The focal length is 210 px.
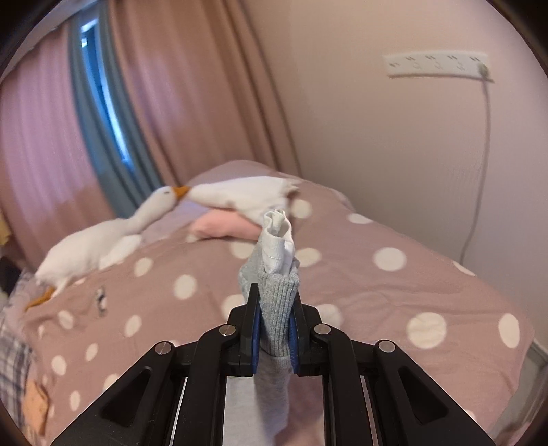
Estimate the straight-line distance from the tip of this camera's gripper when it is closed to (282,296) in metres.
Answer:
0.035

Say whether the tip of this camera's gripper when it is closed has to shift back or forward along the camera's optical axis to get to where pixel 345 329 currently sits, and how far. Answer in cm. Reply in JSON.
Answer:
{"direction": "forward", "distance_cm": 18.9}

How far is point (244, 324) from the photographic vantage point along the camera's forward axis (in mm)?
81

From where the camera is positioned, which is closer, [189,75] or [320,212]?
[320,212]

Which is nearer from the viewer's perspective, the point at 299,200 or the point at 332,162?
the point at 299,200

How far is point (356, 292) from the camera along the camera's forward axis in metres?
0.374

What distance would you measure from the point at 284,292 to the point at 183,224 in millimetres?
739

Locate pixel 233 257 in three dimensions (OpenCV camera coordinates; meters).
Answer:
(-0.107, 0.057, 0.562)

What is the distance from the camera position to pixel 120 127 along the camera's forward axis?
2.922ft

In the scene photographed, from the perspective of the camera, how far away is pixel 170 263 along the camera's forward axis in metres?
0.571

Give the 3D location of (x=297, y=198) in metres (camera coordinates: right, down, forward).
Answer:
(0.074, -0.116, 0.655)

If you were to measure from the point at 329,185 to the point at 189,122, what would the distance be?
97.6 cm

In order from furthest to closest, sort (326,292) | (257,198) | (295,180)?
(295,180), (257,198), (326,292)

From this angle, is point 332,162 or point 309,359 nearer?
point 309,359

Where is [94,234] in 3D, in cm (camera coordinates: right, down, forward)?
(-72.8, -0.8, 63.3)

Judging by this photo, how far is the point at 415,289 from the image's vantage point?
0.323 meters

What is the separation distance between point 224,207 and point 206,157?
864mm

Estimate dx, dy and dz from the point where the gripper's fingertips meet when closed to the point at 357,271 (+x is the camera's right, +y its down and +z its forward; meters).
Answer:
(0.174, 0.038, 0.287)

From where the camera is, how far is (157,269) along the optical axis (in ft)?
1.836

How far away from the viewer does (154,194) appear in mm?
925

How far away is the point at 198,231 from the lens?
563 mm

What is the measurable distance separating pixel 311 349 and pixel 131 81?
149.2 cm

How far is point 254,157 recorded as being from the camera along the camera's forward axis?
4.455 ft

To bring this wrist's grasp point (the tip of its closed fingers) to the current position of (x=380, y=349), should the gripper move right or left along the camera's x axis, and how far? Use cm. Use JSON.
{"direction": "right", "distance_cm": 3.7}

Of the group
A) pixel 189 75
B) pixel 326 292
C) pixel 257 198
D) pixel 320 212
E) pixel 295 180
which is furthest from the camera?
pixel 189 75

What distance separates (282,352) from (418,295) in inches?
13.50

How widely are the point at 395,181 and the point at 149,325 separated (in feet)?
3.477
